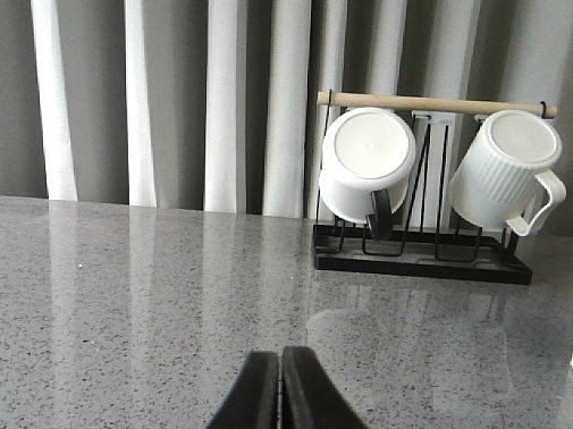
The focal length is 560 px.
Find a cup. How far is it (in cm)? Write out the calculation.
Position in the image: (514, 148)
Edges: (486, 227), (545, 121)
Size in the image = sqrt((545 - 486)^2 + (227 - 121)^2) = 121 px
Actual size ≈ 11.3 cm
Depth = focal length * actual size / size in the image = 560 * 11.3 / 121 = 52.3 cm
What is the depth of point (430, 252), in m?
0.630
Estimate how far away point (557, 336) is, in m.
0.460
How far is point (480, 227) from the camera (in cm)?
57.9
